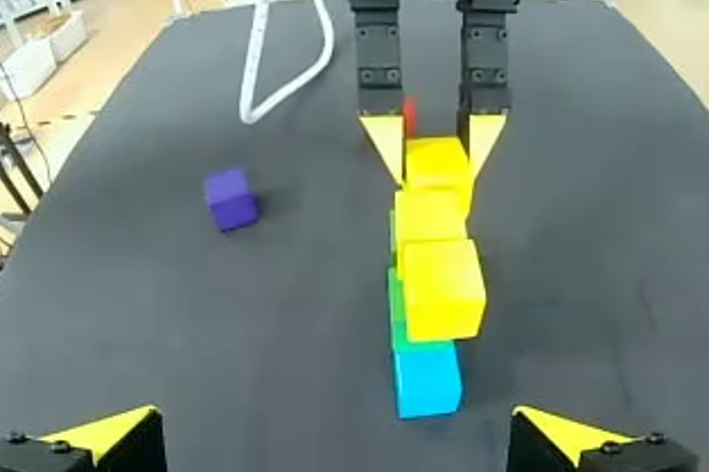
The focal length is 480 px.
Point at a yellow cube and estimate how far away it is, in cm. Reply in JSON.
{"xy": [445, 281], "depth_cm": 18.4}
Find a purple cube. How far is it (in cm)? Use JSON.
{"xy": [226, 190], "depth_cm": 32.2}
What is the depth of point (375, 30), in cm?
20.4
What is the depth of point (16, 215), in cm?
153.8
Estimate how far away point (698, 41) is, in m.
2.167
